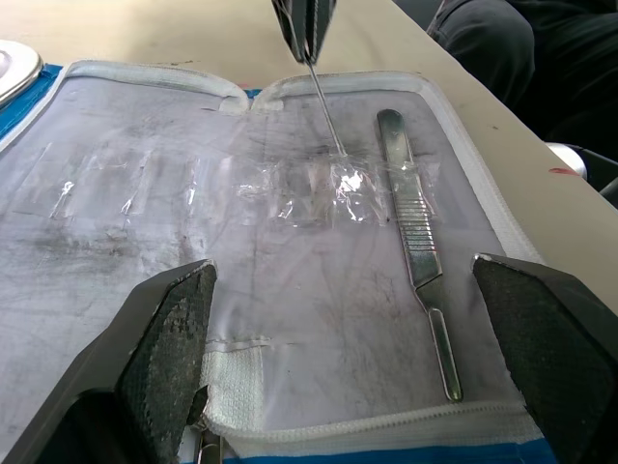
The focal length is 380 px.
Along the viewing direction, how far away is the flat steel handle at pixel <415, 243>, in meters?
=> around 0.111 meters
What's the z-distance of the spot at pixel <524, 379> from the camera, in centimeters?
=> around 7.7 centimeters
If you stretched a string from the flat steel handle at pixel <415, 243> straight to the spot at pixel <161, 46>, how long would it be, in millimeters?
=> around 217 millimeters
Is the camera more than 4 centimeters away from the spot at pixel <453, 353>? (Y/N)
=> Y
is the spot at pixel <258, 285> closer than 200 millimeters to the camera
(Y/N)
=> Y
